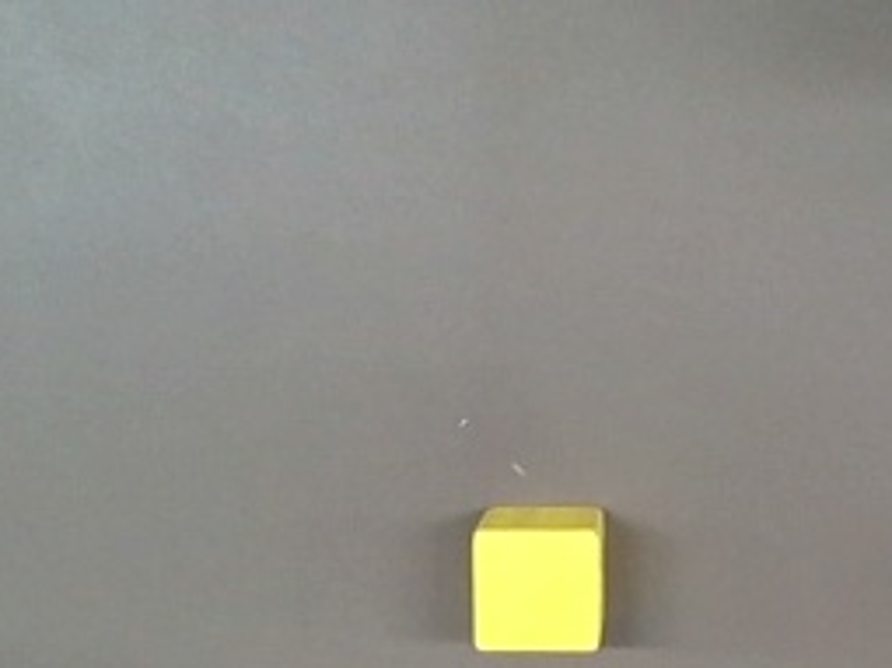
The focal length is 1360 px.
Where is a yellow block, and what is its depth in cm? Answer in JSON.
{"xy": [540, 585], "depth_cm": 53.0}
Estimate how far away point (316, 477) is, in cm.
57.7
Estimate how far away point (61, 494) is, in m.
0.581
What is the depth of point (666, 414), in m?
0.569
